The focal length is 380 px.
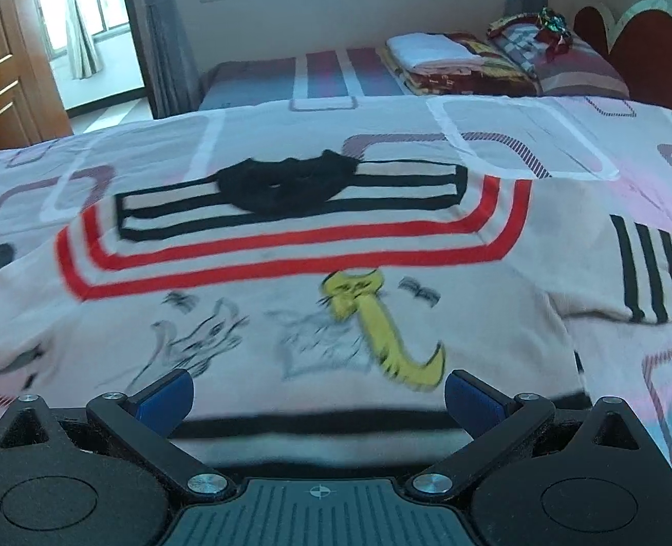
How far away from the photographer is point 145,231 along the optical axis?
0.361m

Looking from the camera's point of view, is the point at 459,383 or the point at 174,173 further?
the point at 174,173

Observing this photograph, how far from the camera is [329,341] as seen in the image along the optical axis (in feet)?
0.881

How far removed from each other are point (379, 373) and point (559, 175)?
0.374 meters

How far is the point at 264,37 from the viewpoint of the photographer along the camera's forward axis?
164.2 cm

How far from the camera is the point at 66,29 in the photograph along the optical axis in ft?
7.582

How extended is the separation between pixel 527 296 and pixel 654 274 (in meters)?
0.166

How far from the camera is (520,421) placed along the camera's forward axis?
0.082 meters

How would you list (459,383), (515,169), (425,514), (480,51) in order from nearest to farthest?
(425,514) < (459,383) < (515,169) < (480,51)

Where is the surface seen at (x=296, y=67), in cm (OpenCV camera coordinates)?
(-17.5, -95.1, 157.4)

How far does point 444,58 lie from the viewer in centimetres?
122.9

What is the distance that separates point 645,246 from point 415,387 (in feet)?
1.007

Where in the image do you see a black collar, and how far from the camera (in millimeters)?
(287, 183), 403 millimeters

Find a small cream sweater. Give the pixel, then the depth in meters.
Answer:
(300,285), 0.304 meters

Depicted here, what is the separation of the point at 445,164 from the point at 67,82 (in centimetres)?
388.2

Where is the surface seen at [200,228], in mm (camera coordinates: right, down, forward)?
(-134, -45, 361)

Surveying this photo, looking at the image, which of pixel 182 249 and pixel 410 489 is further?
pixel 182 249

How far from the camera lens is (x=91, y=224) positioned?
0.363 meters

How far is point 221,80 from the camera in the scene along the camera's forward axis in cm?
150.2
